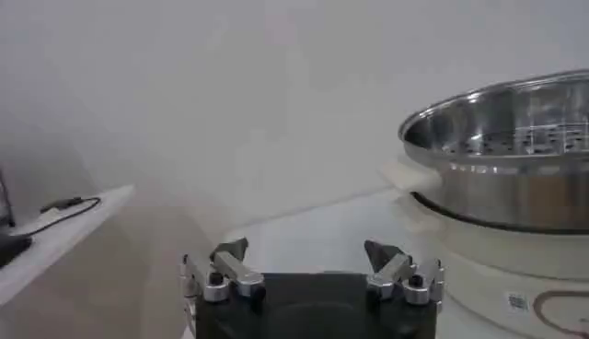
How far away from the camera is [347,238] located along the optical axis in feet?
1.981

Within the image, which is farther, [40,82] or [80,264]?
[80,264]

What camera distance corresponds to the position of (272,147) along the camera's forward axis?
720 mm

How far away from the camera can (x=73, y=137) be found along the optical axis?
743 mm

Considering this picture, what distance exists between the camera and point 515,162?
0.247 meters

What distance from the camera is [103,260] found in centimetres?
87.8

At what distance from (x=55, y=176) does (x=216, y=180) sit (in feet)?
1.406

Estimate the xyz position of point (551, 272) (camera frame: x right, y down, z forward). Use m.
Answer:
(0.238, 0.094, 0.277)

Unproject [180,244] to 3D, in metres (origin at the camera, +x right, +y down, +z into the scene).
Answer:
(-0.309, 0.207, 0.840)

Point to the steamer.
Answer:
(515, 157)

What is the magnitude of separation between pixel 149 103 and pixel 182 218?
306 mm

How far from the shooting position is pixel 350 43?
623 millimetres

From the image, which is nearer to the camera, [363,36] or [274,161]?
[363,36]

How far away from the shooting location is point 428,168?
1.071 feet

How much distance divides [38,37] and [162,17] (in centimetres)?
28.8

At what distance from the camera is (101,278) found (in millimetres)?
905

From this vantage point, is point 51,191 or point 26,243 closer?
point 26,243

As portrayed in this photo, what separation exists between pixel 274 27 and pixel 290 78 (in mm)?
107
